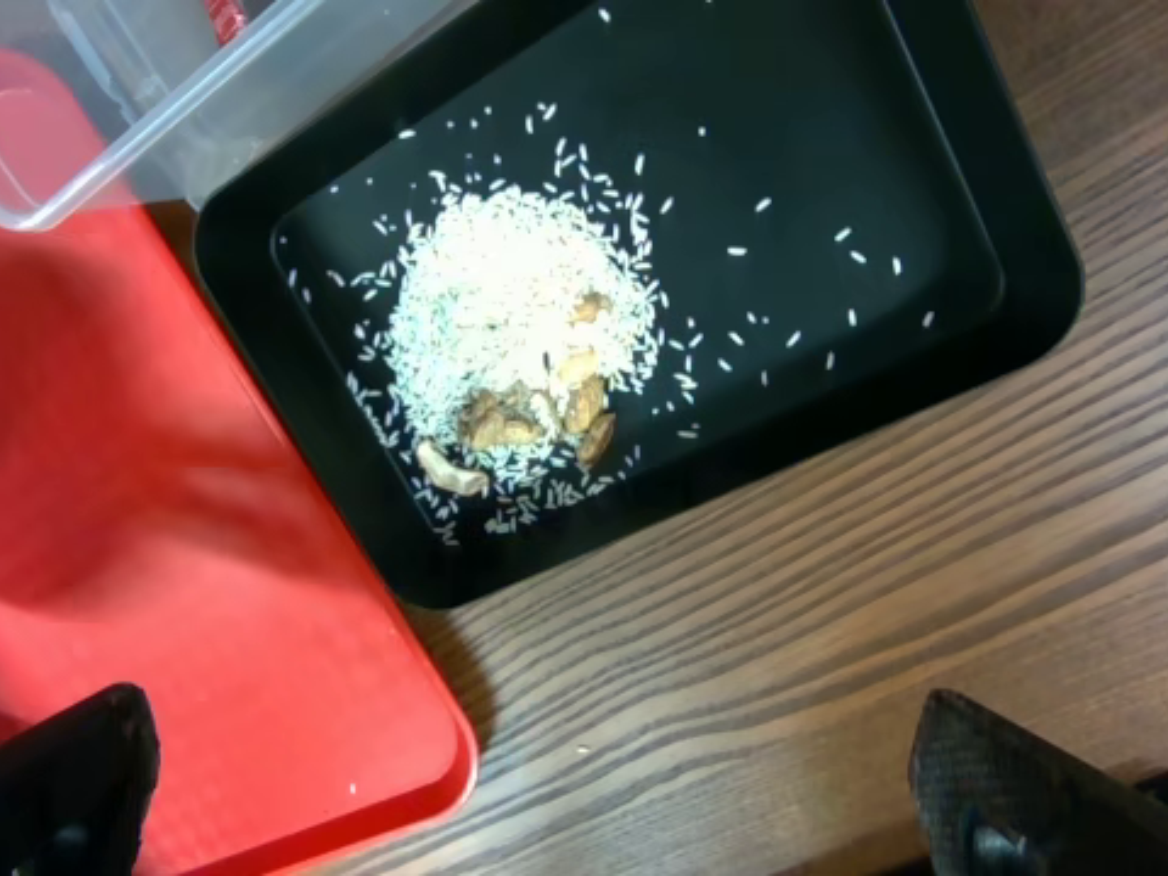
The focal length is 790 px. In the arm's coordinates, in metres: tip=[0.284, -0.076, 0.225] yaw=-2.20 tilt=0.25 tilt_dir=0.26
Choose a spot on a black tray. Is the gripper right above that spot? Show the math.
Black tray: at (845, 96)
Going straight down, the gripper lands at: (652, 372)
Offset right in the picture ~ 0.063 m
Offset up in the picture ~ 0.100 m
Picture right, in the arm's axes = (cos(yaw), sin(yaw)) = (cos(-2.20), sin(-2.20)) = (-0.589, -0.808)
Picture up, in the arm's axes = (-sin(yaw), cos(yaw)) = (0.808, -0.589)
Move = offset right * picture right + offset up * picture up = 0.063 * (-0.589, -0.808) + 0.100 * (0.808, -0.589) = (0.044, -0.110) m
Target = tip + move = (0.284, -0.076) + (0.044, -0.110) = (0.328, -0.186) m
Length of the move = sqrt(0.044**2 + (-0.110)**2) = 0.118 m
Lined up (within 0.02 m)? 0.118 >= 0.02, so no
